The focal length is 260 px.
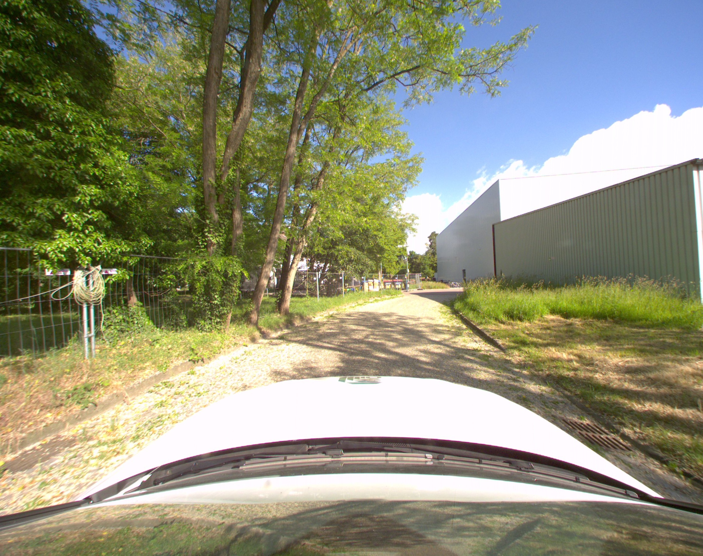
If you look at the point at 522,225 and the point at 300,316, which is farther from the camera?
the point at 522,225

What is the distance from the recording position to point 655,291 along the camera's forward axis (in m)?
7.58

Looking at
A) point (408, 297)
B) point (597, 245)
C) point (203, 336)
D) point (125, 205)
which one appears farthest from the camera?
point (408, 297)

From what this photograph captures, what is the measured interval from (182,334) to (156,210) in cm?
335

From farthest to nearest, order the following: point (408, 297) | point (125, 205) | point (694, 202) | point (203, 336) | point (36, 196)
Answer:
point (408, 297) → point (694, 202) → point (203, 336) → point (125, 205) → point (36, 196)

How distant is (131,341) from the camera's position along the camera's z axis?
212 inches

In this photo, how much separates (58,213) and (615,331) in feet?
34.0

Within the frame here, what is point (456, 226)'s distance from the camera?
58438mm

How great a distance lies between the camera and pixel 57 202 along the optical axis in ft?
12.0

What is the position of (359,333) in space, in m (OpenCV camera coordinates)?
(0.09, 1.62, 7.54)

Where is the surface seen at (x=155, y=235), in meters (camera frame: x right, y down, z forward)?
(-5.07, -1.01, 6.61)

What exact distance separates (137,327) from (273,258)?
340 cm

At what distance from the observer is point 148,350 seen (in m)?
4.74

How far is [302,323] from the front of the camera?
10.1 metres

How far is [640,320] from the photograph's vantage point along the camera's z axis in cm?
650

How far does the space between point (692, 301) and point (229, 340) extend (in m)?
13.0

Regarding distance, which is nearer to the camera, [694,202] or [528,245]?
[694,202]

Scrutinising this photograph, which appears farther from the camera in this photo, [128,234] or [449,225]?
[449,225]

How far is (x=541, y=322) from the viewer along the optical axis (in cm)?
737

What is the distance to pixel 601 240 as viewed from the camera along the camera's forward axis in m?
10.9

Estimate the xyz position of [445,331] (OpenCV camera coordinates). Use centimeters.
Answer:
(257, 156, 758)

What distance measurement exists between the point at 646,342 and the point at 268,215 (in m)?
9.24

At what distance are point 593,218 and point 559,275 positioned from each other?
3.44 m
